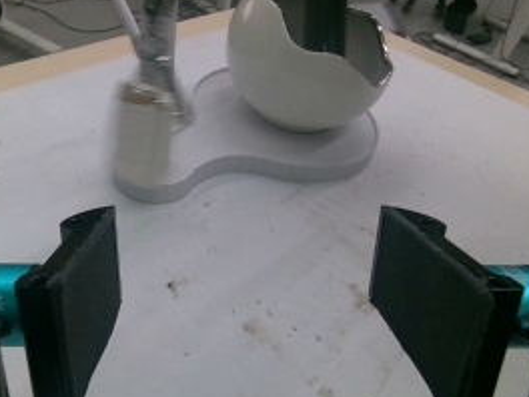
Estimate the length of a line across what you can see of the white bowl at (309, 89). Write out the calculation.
True size ≈ 13.0 cm
Edges: (227, 51), (386, 81)
Size in the image = sqrt((386 - 227)^2 + (81 - 51)^2) = 162 px
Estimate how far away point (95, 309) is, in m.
0.09
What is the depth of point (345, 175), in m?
0.35
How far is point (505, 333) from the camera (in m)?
0.07
